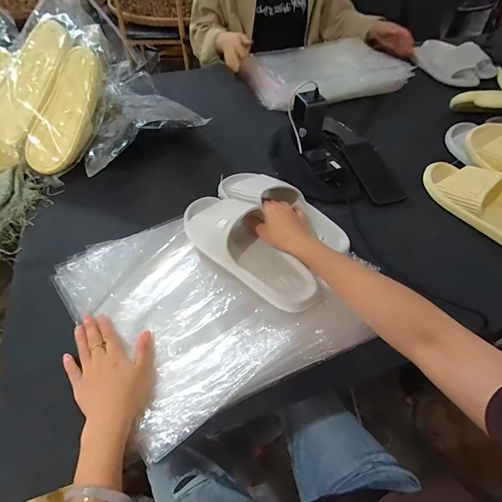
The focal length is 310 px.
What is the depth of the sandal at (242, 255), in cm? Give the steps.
Endpoints: (192, 202), (316, 295)
Physical span ≈ 24.4 cm
Apparent span = √((316 - 192)² + (295 - 202)²) = 155 px
Depth = focal length × physical span / apparent span = 310 × 24.4 / 155 = 48.8 cm
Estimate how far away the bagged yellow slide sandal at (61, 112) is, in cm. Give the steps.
Endpoints: (96, 55), (39, 174)
Physical span ≈ 25.8 cm
Apparent span = √((96 - 39)² + (174 - 55)²) = 132 px
Depth = focal length × physical span / apparent span = 310 × 25.8 / 132 = 60.6 cm
